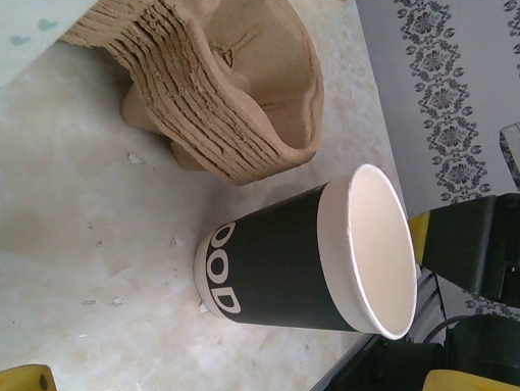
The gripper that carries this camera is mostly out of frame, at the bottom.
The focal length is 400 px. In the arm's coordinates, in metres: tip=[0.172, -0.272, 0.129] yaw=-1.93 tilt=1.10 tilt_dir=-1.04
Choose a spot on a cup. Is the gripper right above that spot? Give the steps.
Cup: pixel (322, 258)
Where the gripper would land: (19, 377)
Error right in the image ~ 0.079 m
Error up in the image ~ 0.051 m
Image right, in the arm's axes = (cos(yaw), sin(yaw)) = (cos(-1.93), sin(-1.93)) = (-0.352, -0.936)
Image up, in the arm's axes = (-sin(yaw), cos(yaw)) = (0.936, -0.352)
Move = error right * image right + error up * image up = 0.079 * (-0.352, -0.936) + 0.051 * (0.936, -0.352) = (0.020, -0.092) m
Goal = tip + move = (0.172, -0.272) + (0.020, -0.092) = (0.192, -0.364) m
Length of the move = sqrt(0.020**2 + (-0.092)**2) = 0.094 m
Lined up (within 0.02 m)? 0.094 >= 0.02, so no
